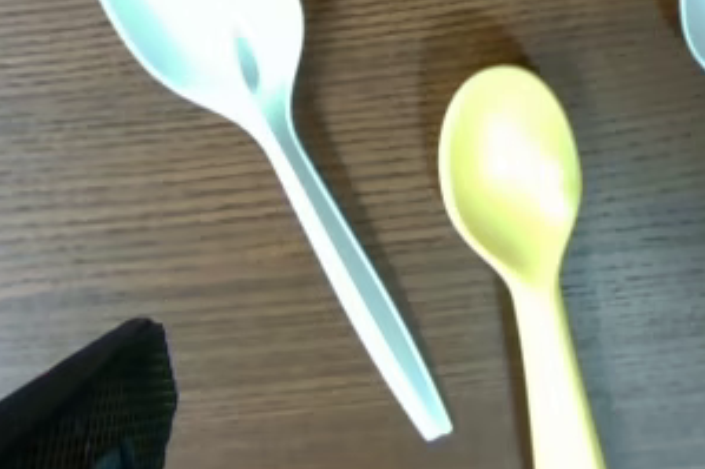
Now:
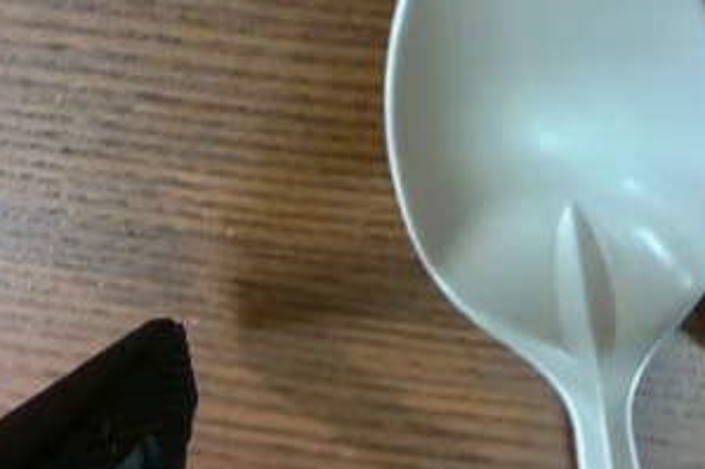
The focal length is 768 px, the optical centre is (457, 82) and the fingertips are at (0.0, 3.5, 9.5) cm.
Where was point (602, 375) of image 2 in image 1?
[258, 99]
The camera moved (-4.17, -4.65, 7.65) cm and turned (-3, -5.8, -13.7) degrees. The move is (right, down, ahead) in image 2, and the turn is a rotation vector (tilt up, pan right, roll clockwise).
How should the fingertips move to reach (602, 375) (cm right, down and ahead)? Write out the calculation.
Match in image 1: (258, 99)
Lens distortion: small
With the camera's turn undone = (258, 99) rotated by (3, 5.8, 13.7) degrees = (344, 22)
Parallax in y = 22 − 375 = -353 px
Pixels from centre = 22 − 82 = -60 px
Depth = (focal length × move down − pixels from centre × move ahead) / parallax = (768 × (-4.65) − (-60) × 7.65) / (-353) = (-3571.2 − (-459)) / (-353) = -3112.2 / (-353) = 8.8 cm
Right of the camera = (x − centre x) × depth / focal length = (602 − 457) × 8.8 / 768 = 1.7 cm
Down from the camera = (y − centre y) × depth / focal length = (375 − 82) × 8.8 / 768 = 3.4 cm
Offset = (right, down, depth) − fingertips = (1.7, 3.4, 8.8) − (0.0, 3.5, 9.5) = (1.7, -0.1, -0.7) cm
Between the fingers? yes
